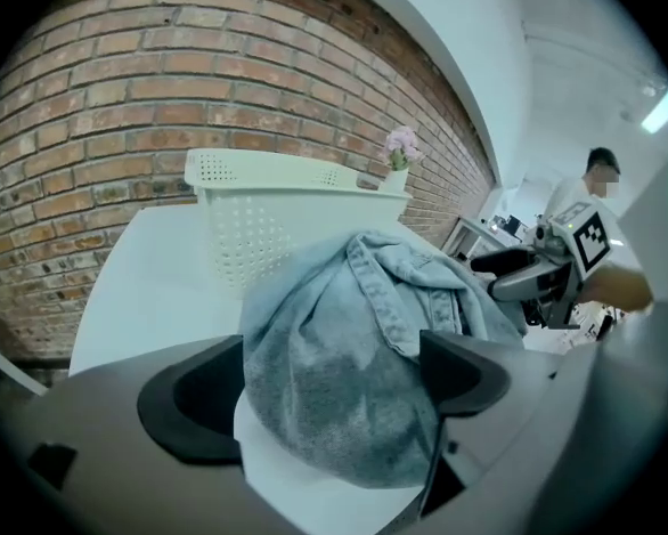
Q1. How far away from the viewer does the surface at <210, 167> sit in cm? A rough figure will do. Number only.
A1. 24

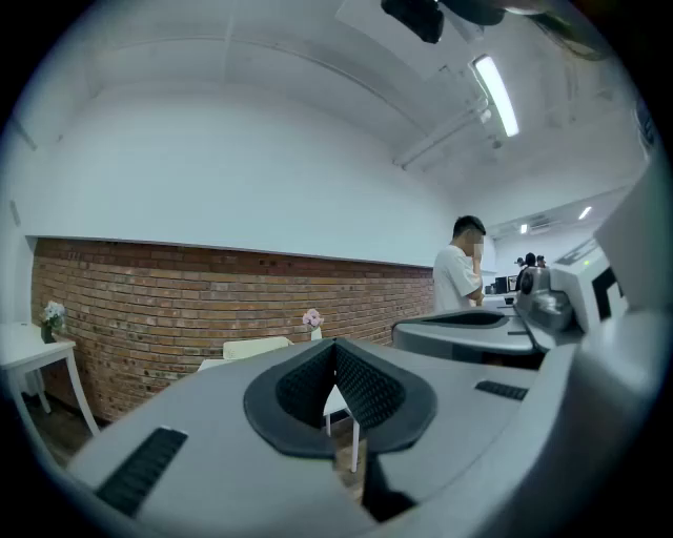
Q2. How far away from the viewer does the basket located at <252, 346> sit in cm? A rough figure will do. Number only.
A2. 80

